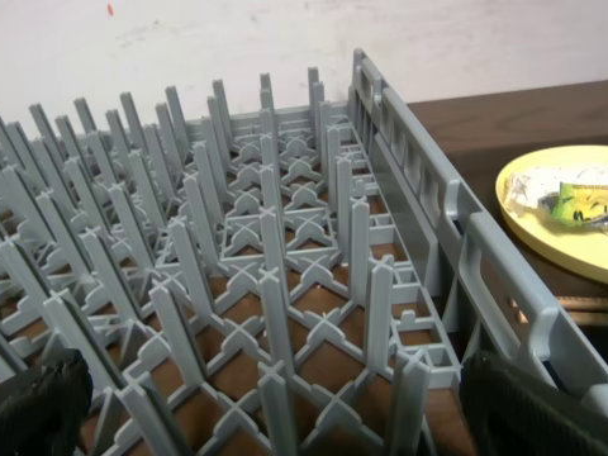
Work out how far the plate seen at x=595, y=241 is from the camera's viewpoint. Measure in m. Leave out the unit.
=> 0.329
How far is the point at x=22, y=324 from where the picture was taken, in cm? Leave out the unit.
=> 28.8
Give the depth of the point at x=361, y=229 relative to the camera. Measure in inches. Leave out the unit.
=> 10.0
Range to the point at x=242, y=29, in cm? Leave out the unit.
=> 51.8
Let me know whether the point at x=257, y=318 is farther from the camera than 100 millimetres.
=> Yes
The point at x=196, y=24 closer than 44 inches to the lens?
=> Yes
